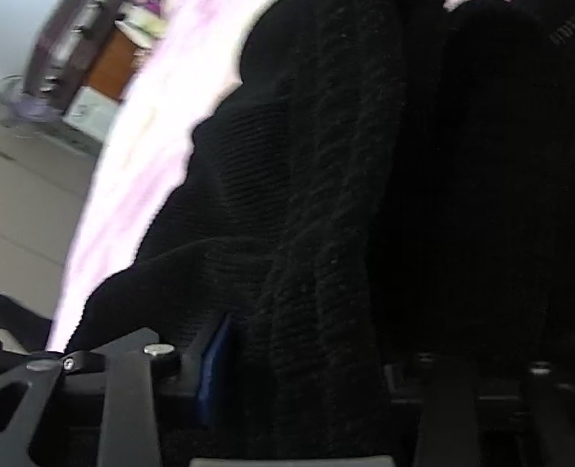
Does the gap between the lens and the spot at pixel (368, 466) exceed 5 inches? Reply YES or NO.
NO
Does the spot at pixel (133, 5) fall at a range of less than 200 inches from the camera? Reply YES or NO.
YES
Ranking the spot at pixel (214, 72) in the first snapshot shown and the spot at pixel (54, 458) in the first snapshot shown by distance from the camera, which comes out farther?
spot at pixel (214, 72) in the first snapshot shown
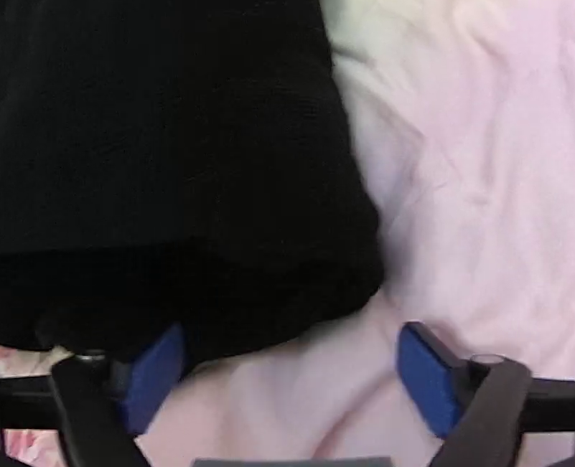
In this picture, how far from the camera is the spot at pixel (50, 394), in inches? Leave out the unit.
3.3
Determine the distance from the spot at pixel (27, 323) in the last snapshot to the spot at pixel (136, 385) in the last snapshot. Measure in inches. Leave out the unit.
6.1
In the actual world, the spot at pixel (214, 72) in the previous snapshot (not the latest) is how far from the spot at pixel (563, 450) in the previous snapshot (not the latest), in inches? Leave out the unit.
23.0
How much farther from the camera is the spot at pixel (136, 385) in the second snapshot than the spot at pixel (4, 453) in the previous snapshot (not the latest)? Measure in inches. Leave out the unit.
1.2
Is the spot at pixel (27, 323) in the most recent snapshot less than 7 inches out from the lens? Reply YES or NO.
NO
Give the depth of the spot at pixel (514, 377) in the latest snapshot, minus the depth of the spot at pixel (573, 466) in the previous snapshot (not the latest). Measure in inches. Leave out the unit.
1.1
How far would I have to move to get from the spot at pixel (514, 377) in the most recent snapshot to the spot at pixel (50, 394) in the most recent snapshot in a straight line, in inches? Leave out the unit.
3.2
